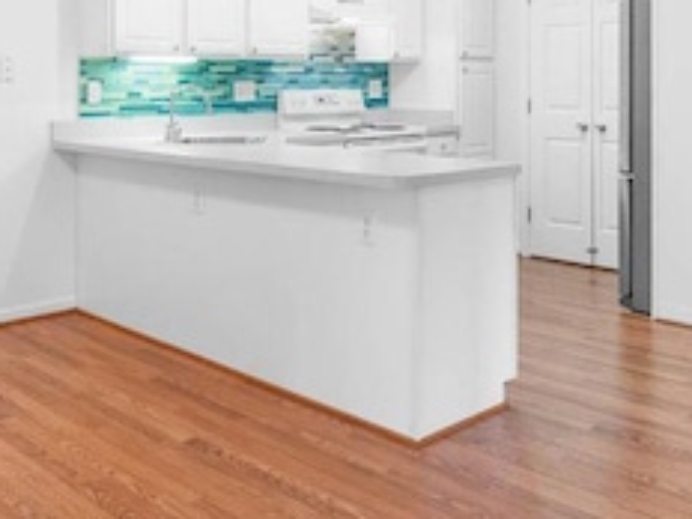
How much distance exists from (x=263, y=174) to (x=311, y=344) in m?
0.69

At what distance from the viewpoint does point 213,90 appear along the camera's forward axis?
5595 mm

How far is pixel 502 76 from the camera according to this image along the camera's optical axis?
6669mm

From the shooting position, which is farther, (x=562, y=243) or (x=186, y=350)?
(x=562, y=243)

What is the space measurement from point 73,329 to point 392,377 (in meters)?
2.10

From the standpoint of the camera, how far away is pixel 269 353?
3.71 metres

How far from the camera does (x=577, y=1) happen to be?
618 cm

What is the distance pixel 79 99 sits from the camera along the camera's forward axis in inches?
190

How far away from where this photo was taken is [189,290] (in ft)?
13.5

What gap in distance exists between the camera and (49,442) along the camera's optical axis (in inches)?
124

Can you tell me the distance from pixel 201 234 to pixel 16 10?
167 cm

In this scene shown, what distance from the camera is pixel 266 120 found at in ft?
19.4

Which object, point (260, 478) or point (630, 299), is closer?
point (260, 478)

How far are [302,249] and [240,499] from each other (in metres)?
1.08

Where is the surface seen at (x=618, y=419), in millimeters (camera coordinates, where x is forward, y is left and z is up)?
(3495, -997, -577)

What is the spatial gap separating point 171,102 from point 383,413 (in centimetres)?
281

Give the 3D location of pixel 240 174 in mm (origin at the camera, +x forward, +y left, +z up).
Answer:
(3701, 452, 363)

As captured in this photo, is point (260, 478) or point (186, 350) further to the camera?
point (186, 350)

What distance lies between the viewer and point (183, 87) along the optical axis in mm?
5405

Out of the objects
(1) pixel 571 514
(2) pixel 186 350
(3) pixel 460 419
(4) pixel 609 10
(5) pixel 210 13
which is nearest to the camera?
(1) pixel 571 514

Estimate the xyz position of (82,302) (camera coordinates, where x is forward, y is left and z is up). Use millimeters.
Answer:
(4946, 1492, -234)

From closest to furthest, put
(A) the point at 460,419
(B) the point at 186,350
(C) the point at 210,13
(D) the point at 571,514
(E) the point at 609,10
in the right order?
(D) the point at 571,514, (A) the point at 460,419, (B) the point at 186,350, (C) the point at 210,13, (E) the point at 609,10

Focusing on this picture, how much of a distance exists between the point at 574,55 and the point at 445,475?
4.09 meters
